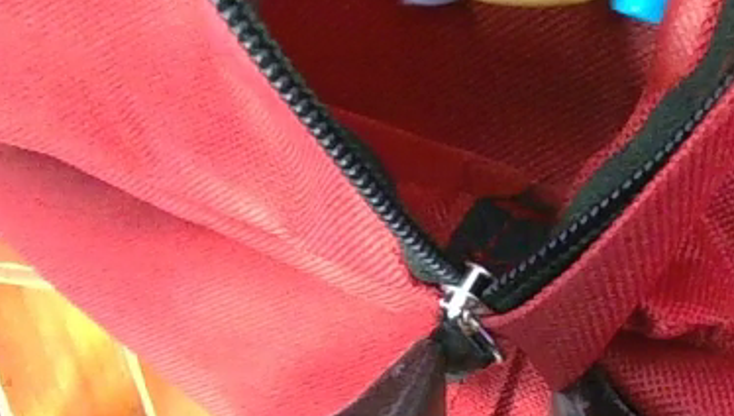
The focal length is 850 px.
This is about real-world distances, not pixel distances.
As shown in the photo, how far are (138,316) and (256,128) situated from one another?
0.08 meters

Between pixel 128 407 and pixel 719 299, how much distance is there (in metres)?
0.28

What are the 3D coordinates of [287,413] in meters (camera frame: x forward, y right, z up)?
(0.181, -0.016, -0.043)

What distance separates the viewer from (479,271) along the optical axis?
4.69 inches

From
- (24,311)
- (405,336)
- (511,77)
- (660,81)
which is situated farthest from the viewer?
(24,311)

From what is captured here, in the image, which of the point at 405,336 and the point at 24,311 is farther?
the point at 24,311

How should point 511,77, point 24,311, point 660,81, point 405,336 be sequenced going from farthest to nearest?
point 24,311
point 405,336
point 511,77
point 660,81

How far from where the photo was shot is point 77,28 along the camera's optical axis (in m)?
0.15

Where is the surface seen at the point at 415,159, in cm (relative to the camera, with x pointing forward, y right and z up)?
(14.2, 0.9, 0.8)

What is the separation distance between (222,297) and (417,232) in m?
0.08

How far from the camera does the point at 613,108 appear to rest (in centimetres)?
12.5

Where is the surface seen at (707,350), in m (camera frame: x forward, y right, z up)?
(0.124, 0.053, -0.022)

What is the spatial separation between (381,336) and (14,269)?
171 mm

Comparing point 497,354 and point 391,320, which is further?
point 391,320

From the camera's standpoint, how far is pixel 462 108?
0.460 feet

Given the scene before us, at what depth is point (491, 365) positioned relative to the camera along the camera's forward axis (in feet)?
0.49

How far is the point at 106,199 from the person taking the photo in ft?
0.67

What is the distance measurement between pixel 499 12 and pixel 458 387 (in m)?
0.07

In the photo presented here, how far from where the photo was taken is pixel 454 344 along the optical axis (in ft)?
0.44

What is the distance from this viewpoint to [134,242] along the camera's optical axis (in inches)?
7.89

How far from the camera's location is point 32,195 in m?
0.21

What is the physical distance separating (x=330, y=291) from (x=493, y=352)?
4.3 centimetres

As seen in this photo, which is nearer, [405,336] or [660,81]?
[660,81]
